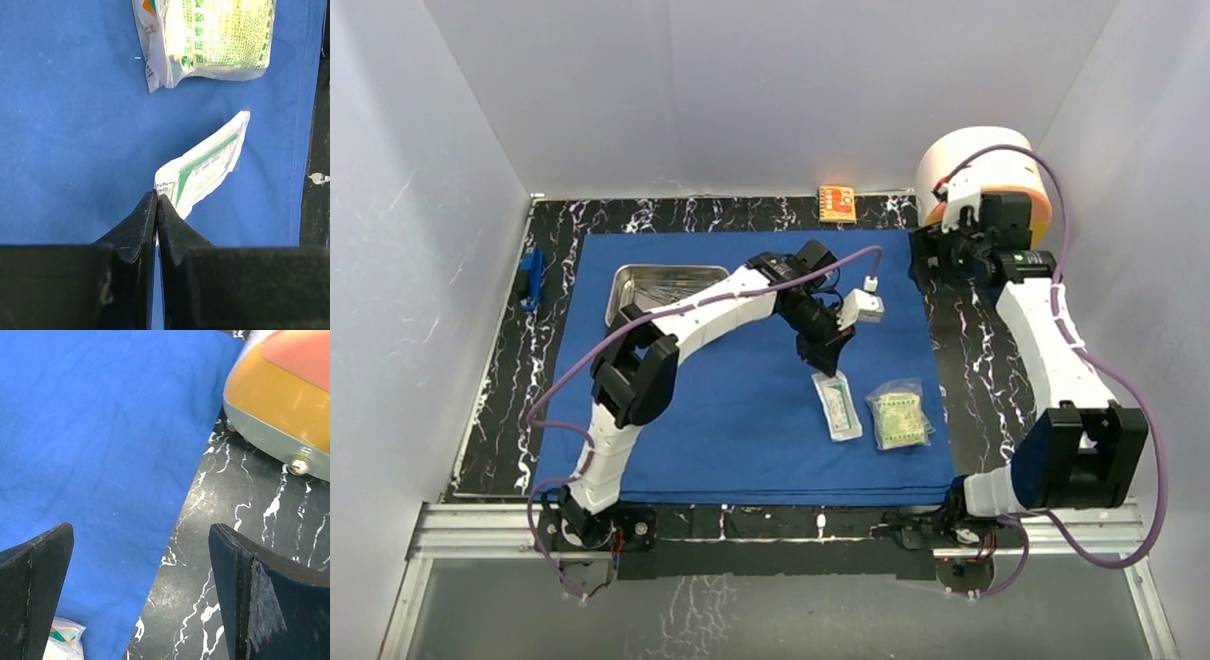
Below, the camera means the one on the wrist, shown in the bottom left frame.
the big cream-and-orange cylinder at (307, 405) ahead of fingertips along the tool axis	9.6 cm.
lateral move to align with the big cream-and-orange cylinder at (307, 405)	12.3 cm right.
